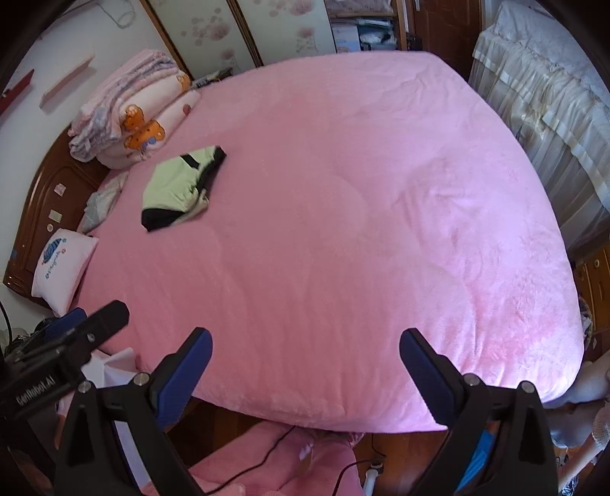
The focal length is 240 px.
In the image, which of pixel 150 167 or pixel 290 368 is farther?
pixel 150 167

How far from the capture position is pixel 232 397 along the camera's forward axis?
1.290 ft

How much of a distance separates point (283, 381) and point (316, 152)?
0.569 meters

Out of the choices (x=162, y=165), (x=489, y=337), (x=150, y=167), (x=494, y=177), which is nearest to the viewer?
(x=489, y=337)

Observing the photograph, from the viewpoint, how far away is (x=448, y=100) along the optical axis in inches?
23.94

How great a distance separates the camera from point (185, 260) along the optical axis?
549mm

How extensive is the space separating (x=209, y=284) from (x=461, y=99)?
1077mm

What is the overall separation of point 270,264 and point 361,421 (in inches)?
13.75

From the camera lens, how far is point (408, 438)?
757 mm

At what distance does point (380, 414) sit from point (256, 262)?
0.385m

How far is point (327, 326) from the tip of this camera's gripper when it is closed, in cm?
28.5

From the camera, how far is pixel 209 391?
411mm

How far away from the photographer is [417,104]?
626 millimetres

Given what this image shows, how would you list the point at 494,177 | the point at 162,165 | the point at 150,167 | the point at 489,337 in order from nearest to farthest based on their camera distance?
1. the point at 489,337
2. the point at 494,177
3. the point at 162,165
4. the point at 150,167

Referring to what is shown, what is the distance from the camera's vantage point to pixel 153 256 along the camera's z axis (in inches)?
23.15

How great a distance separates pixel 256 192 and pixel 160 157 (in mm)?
709

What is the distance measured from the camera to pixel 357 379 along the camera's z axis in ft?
1.134

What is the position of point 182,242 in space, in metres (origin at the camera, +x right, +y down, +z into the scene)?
(-0.344, -0.056, 0.582)

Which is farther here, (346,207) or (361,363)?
(346,207)

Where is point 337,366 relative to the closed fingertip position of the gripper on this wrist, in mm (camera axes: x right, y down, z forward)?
(51, 139, 236)

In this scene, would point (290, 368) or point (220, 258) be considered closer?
point (290, 368)

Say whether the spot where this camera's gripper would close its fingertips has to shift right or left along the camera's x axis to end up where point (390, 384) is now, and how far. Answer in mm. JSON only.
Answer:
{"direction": "right", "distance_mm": 135}

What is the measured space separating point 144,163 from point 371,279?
1.189 meters

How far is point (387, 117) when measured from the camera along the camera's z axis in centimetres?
61.9

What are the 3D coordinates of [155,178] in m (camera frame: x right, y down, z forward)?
(-0.520, -0.289, 0.647)

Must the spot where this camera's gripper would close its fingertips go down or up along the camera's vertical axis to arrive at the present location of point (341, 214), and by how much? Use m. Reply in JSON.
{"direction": "up", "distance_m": 0.139}

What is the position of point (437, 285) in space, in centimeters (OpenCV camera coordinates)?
(23.5, 4.1, 37.5)
